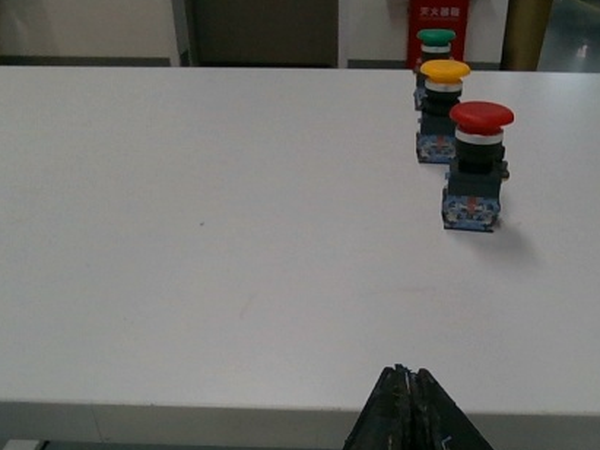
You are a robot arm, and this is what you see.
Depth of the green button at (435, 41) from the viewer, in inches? The camera is 22.0in from the green button at (435, 41).
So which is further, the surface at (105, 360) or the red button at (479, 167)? The red button at (479, 167) is further.
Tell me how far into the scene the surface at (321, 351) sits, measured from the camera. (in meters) Around 0.271m.
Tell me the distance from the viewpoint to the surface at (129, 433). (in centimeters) I'd estimate 25.3cm.
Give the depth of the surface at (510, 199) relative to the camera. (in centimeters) The depth is 40.2cm.
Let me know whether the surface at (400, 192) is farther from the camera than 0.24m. yes
